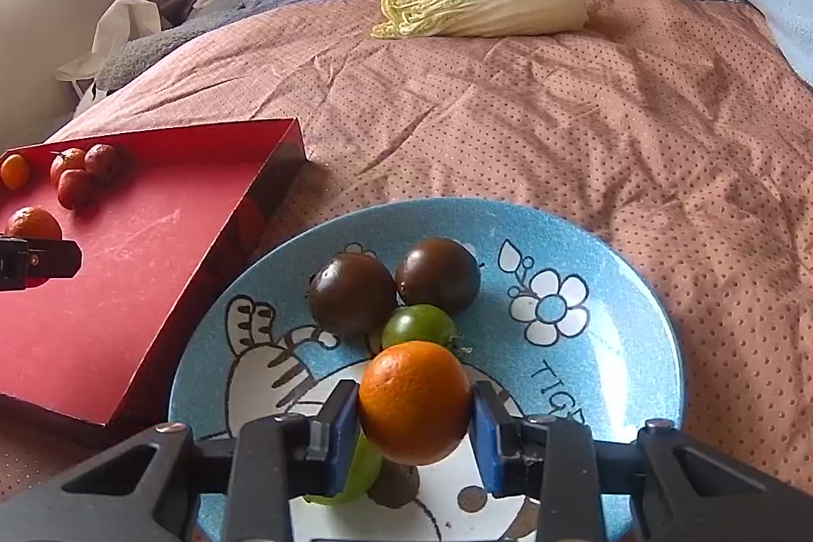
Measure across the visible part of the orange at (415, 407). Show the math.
Actual size: about 3.1 cm
Opposite edges: (415, 340), (415, 466)
Size in the image = 466 - 340 = 126 px
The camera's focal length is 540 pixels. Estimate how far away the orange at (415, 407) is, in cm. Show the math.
Distance = focal length * actual size / size in the image = 540 * 3.1 / 126 = 13.3 cm
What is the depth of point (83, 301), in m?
0.28
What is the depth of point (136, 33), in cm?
114.9
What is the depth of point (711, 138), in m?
0.31
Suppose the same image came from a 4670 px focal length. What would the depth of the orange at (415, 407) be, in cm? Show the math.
Distance = focal length * actual size / size in the image = 4670 * 3.1 / 126 = 114.9 cm
